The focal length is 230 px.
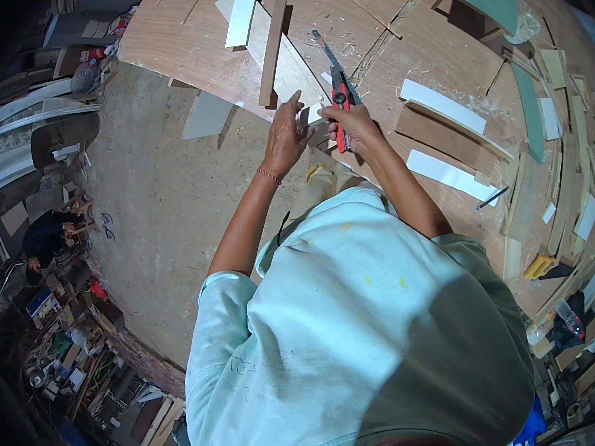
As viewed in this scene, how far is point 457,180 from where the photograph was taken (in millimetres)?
402

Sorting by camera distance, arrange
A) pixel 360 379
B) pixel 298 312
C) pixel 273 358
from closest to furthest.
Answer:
1. pixel 360 379
2. pixel 273 358
3. pixel 298 312

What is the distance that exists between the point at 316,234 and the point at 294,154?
0.130 m

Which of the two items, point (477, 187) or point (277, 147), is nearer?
point (277, 147)

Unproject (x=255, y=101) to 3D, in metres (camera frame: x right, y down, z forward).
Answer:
(-0.093, -0.259, 0.434)

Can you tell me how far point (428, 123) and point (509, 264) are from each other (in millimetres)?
453

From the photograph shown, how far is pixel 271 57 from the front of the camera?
0.367m

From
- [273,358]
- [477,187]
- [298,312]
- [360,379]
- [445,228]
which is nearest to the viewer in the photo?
[360,379]

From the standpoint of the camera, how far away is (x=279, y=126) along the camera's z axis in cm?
32.8

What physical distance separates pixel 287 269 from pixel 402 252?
12.9 cm

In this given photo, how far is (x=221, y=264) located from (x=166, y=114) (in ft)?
4.904

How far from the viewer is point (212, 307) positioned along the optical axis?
258mm

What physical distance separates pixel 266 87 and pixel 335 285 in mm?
386

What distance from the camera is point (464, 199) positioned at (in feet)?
1.368

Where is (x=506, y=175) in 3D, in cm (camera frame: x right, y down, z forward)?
(47.9, -11.8, 35.6)

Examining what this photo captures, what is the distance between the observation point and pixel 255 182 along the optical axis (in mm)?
355

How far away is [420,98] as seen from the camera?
1.128 feet

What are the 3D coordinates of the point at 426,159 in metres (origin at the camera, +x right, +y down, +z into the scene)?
(0.263, -0.133, 0.403)

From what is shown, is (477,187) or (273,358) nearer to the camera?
(273,358)

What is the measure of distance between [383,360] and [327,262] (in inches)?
5.37

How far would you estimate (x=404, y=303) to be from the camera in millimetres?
193

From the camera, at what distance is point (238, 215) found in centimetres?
35.0

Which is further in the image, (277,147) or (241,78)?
(241,78)
